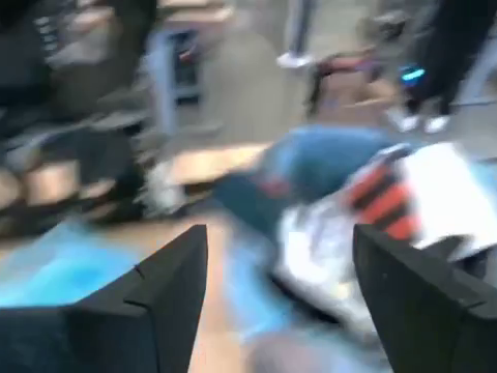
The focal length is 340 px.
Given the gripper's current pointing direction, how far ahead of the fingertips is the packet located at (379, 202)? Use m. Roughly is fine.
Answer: About 0.17 m
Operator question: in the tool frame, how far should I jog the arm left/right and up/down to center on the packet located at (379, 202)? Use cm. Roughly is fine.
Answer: 10 cm to the right and 6 cm down
